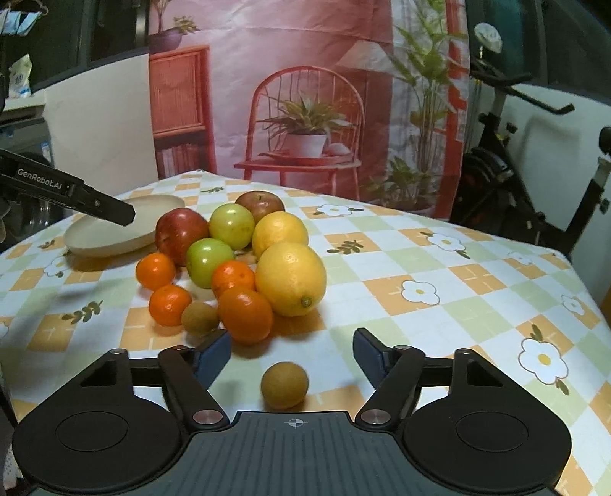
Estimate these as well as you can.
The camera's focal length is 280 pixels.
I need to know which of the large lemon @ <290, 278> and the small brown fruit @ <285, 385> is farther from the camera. large lemon
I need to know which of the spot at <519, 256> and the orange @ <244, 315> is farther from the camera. spot at <519, 256>
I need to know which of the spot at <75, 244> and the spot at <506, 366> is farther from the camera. spot at <75, 244>
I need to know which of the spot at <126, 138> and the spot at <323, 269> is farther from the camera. spot at <126, 138>
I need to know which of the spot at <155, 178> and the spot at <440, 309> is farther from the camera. spot at <155, 178>
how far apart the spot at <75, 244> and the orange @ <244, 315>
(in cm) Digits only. 31.9
